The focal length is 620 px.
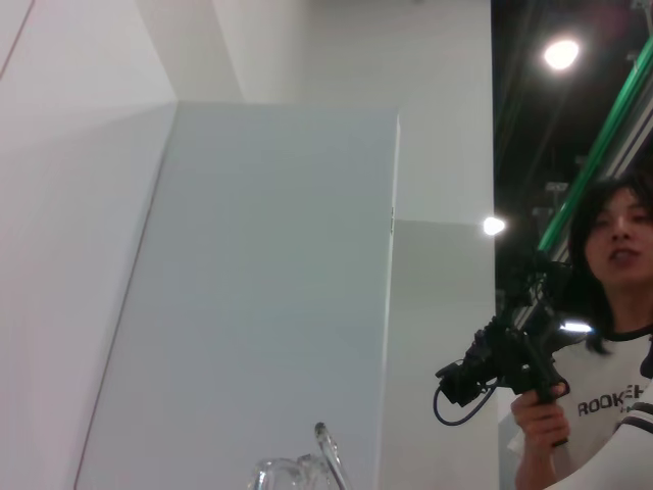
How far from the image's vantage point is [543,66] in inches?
161.30

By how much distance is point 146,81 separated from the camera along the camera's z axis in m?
0.957

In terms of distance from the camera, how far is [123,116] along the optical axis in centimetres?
88.5

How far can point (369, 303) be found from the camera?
88.7cm

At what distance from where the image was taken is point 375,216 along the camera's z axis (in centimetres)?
95.0

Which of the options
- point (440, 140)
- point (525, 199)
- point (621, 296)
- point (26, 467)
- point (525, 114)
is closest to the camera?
point (26, 467)

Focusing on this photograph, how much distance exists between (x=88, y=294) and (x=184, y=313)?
13.9 cm

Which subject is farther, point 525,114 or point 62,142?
point 525,114

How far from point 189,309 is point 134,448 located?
7.75 inches

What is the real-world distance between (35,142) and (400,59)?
6.427 ft

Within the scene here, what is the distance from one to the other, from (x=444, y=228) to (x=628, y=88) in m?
1.999

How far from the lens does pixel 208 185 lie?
988 millimetres

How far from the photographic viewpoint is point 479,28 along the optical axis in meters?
2.491

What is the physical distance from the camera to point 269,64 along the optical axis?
1891mm

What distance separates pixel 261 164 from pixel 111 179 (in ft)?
0.796

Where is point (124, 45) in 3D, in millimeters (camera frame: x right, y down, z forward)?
(-274, -285, 883)

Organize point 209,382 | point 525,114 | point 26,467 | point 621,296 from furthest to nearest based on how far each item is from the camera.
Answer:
point 525,114
point 621,296
point 209,382
point 26,467

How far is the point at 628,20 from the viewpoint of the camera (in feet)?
11.842

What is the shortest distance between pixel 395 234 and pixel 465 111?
58.2 centimetres

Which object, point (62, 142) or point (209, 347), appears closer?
point (62, 142)

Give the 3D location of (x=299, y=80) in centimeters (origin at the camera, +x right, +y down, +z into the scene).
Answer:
(-7.8, -64.1, 237.9)

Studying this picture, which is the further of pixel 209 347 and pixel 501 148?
pixel 501 148

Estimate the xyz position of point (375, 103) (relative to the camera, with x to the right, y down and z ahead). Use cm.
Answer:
(21.0, -54.2, 233.8)
